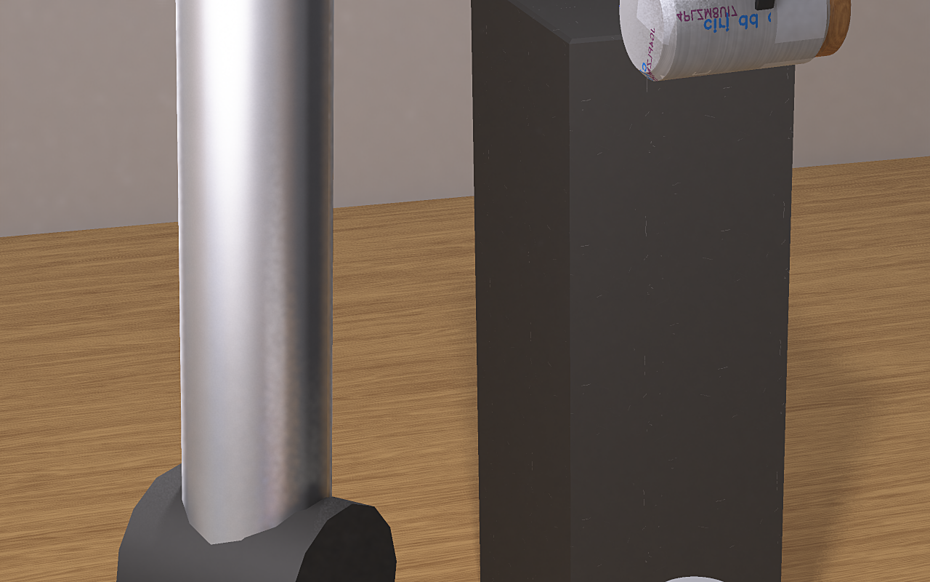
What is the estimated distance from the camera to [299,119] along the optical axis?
114.1 cm

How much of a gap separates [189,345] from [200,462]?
5.6 cm

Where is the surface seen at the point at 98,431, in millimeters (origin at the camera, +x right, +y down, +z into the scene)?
(-516, 198, 3556)

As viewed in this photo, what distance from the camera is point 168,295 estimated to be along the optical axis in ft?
13.448

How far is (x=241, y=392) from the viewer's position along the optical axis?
1169 millimetres

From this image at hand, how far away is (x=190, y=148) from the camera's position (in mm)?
1151

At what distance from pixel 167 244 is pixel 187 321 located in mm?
3196

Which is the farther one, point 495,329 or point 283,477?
point 495,329

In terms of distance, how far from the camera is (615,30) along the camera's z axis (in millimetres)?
2491

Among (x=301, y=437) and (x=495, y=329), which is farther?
(x=495, y=329)

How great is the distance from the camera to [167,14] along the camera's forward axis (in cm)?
434.3

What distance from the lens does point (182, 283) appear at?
1180mm

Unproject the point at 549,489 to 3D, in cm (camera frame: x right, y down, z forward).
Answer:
(9.0, 21.2, 269.1)

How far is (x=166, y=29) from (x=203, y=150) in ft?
10.675

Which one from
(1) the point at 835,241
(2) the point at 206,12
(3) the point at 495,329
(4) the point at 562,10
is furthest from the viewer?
(1) the point at 835,241

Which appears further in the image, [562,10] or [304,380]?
[562,10]

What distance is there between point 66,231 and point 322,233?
3.316 meters

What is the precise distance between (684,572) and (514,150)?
1.585ft

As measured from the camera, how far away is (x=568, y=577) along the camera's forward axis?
8.723ft

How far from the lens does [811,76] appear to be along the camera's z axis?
466.3 centimetres

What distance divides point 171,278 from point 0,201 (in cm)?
40.1

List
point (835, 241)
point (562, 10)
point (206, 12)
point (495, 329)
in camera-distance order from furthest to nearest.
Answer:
point (835, 241) → point (495, 329) → point (562, 10) → point (206, 12)

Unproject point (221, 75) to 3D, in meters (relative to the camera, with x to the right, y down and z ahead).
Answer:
(-0.109, -0.096, 1.131)
